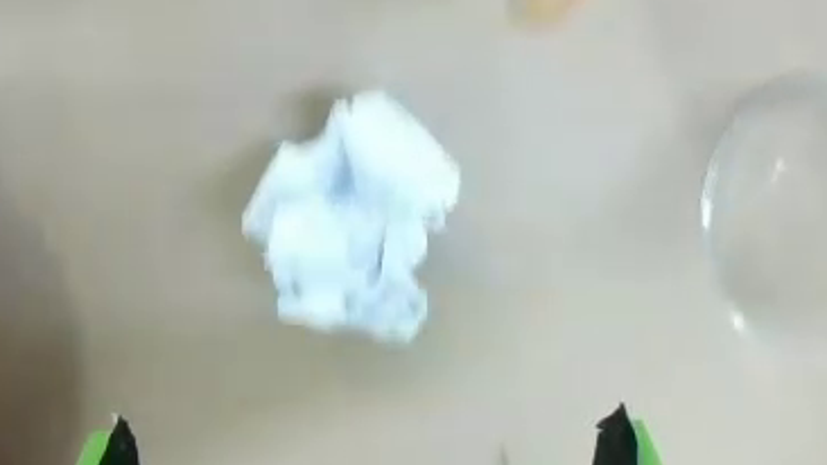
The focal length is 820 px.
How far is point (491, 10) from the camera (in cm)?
21.7
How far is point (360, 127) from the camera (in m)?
0.183
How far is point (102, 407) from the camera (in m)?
0.218
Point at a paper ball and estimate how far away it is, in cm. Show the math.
Pixel: (353, 242)
Edge pixels: (318, 327), (380, 92)
Span in the image = √((380 − 318)² + (327 − 92)²) = 243 px
Actual span ≈ 5.8 cm
Distance from the camera = focal length × actual span ÷ span in the image = 820 × 5.8 ÷ 243 = 19.6 cm
